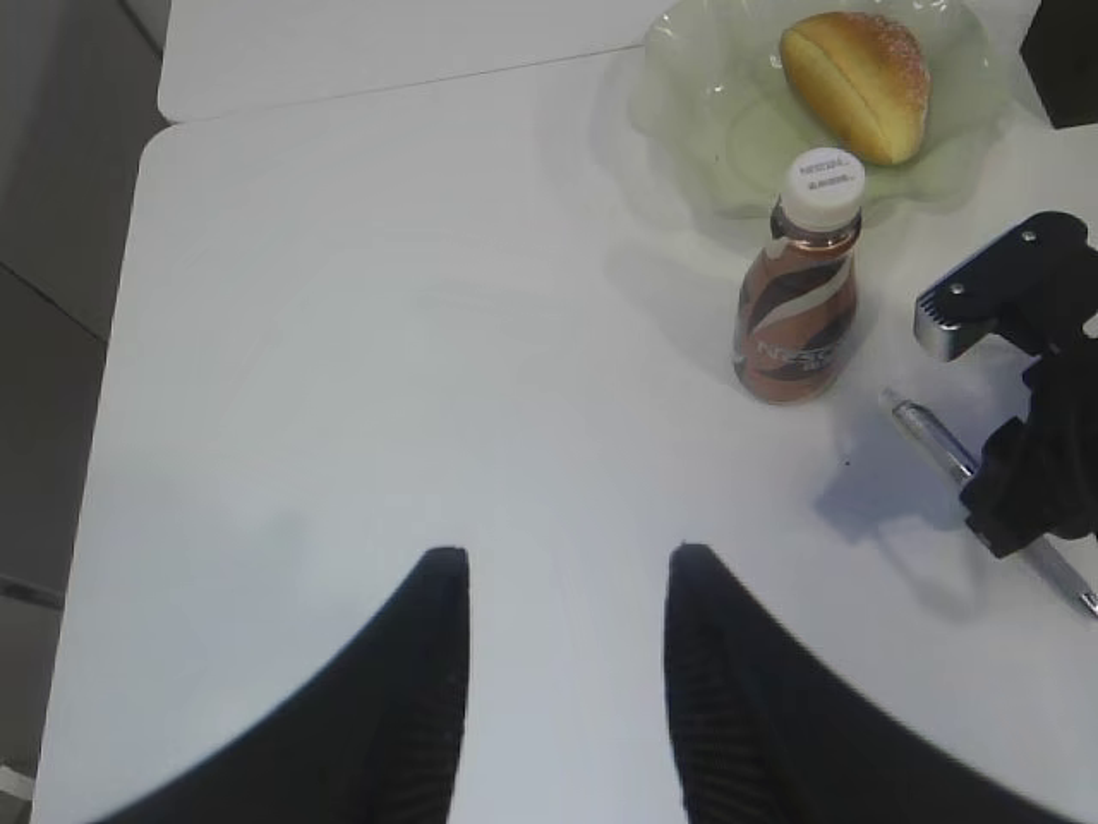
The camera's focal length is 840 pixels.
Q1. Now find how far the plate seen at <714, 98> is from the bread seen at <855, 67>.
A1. Approx. 95 millimeters

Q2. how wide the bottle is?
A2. Approx. 46 millimeters

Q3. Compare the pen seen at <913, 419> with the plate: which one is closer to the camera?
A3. The pen

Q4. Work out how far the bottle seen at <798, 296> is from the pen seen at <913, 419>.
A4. Approx. 121 millimeters

